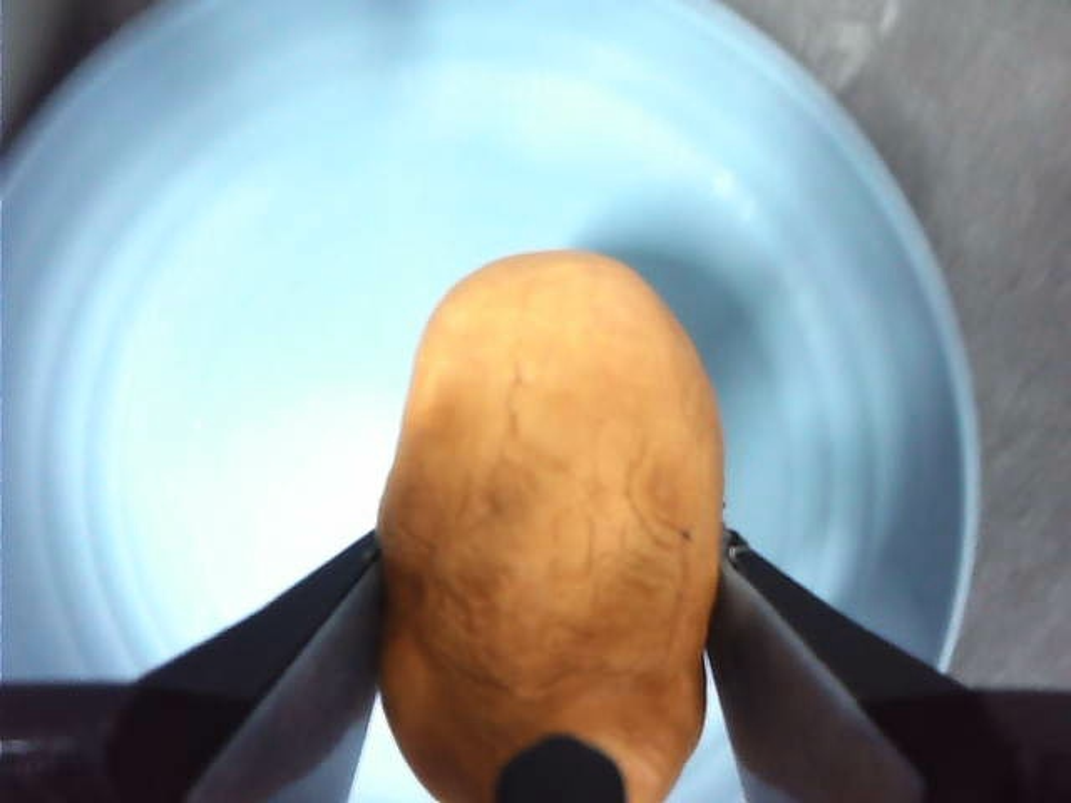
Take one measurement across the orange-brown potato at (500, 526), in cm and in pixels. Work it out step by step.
Real size ≈ 4.8 cm
Opposite edges: (379, 526), (720, 526)
Size in the image = 720 - 379 = 341 px
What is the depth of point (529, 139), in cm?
15.8
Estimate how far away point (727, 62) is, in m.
0.14
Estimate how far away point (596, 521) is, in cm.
9.3
